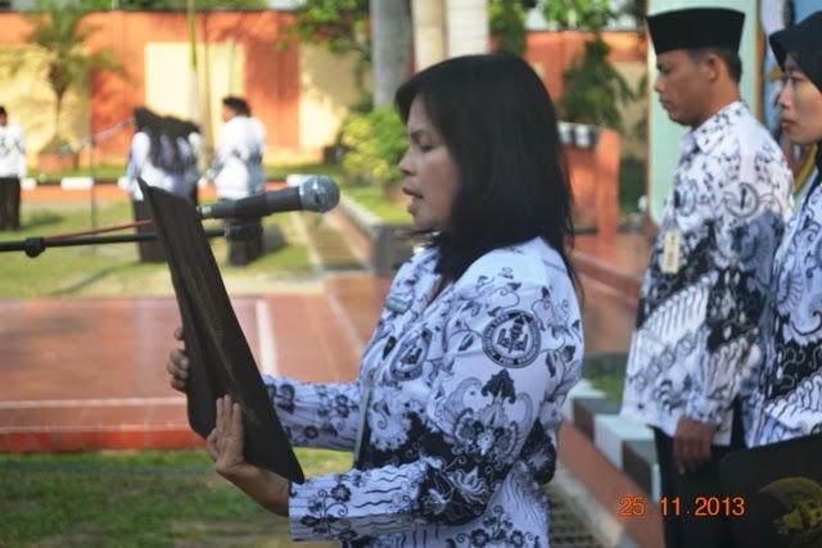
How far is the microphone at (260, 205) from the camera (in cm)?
266.2
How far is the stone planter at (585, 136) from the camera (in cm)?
1678.1
